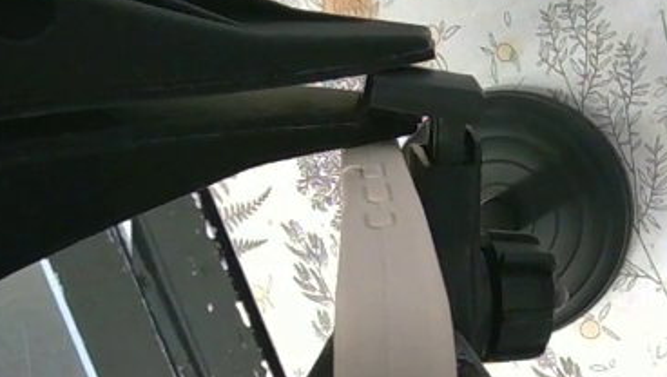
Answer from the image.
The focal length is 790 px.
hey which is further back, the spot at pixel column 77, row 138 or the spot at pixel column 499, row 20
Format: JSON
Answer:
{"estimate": "spot at pixel column 499, row 20"}
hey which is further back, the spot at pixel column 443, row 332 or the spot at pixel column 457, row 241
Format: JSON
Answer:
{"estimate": "spot at pixel column 457, row 241"}
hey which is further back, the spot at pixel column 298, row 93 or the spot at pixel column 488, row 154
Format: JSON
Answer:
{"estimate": "spot at pixel column 488, row 154"}
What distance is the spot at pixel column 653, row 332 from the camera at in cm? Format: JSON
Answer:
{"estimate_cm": 33.4}
